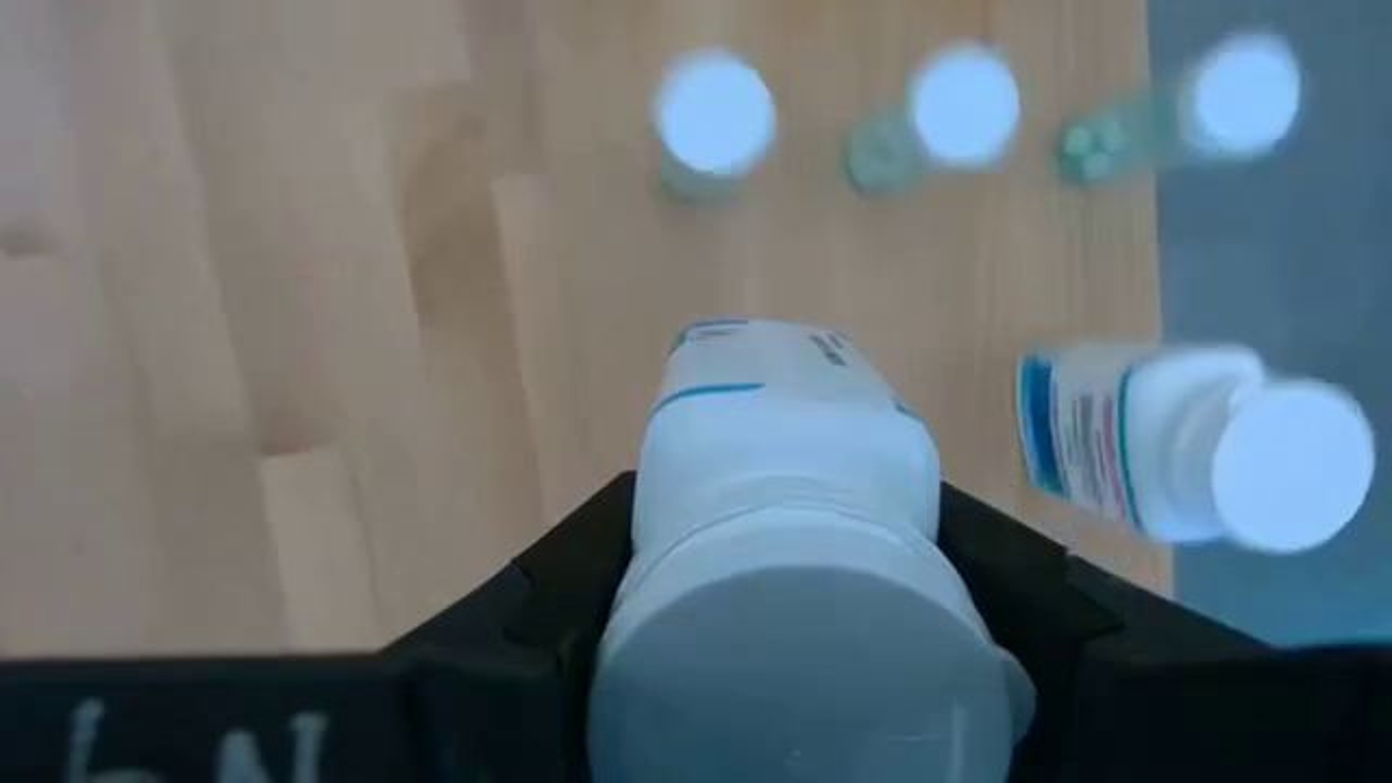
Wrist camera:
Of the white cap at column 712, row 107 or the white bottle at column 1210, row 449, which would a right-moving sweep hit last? The white bottle.
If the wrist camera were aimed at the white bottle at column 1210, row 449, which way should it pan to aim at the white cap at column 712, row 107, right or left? Left.
